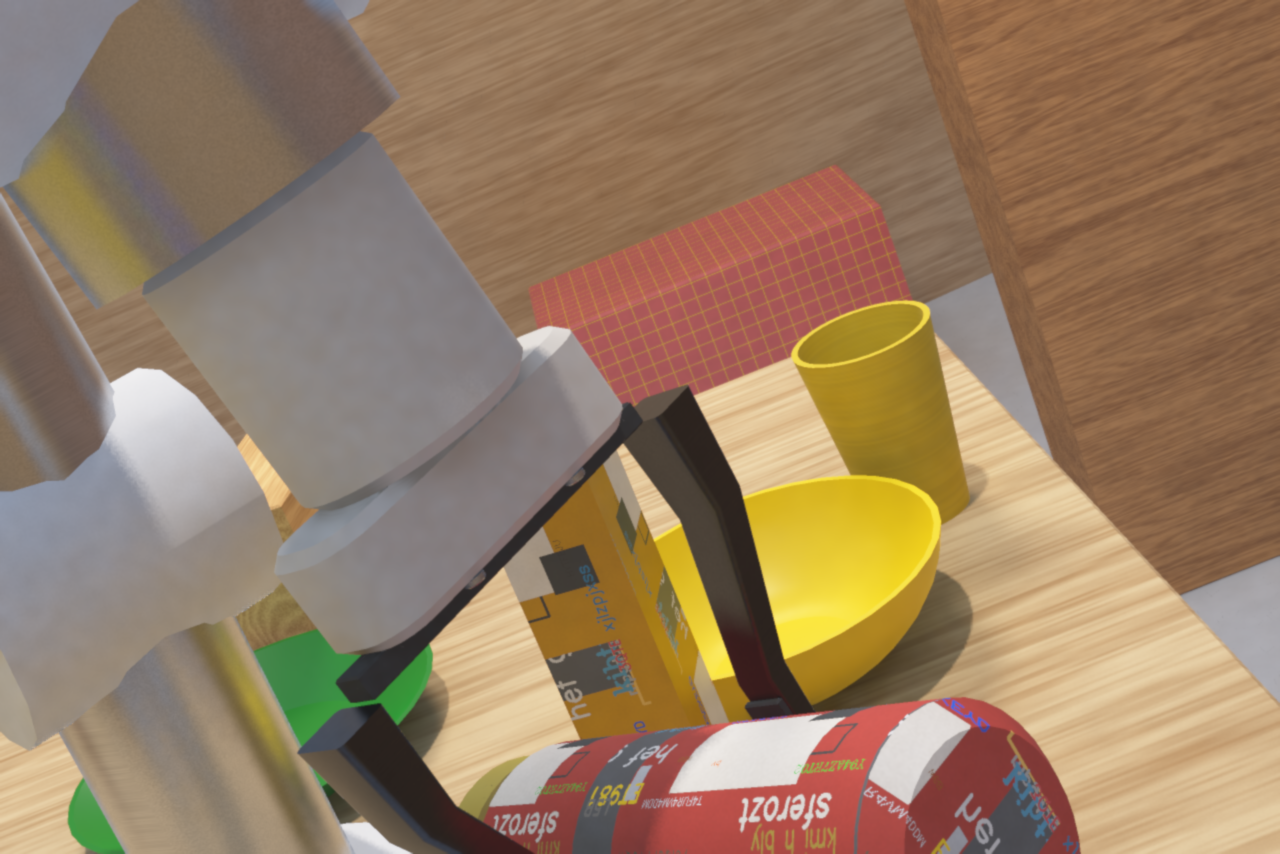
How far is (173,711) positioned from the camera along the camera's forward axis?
25.98 inches

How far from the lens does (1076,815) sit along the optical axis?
2.184ft

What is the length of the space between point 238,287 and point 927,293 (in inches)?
141.44

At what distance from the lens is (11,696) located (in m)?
0.632

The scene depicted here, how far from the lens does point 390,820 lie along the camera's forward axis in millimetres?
369

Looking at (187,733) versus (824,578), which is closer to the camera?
(187,733)

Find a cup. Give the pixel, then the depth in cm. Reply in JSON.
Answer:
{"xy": [887, 399], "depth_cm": 87.0}

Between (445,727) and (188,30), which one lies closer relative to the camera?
(188,30)

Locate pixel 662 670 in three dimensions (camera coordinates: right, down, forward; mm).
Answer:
(8, 83, 661)

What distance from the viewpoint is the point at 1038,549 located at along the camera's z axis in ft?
2.775

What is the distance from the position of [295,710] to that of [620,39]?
9.077ft

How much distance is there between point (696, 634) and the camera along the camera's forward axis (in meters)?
0.868

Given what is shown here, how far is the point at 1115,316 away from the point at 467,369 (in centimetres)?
213.0

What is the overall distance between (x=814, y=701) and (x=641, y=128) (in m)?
2.953

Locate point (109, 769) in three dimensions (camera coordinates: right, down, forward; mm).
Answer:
(-182, 118, 667)

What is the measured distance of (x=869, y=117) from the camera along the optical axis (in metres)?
3.753

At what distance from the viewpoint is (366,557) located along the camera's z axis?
363 mm

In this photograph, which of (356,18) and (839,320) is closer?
(839,320)
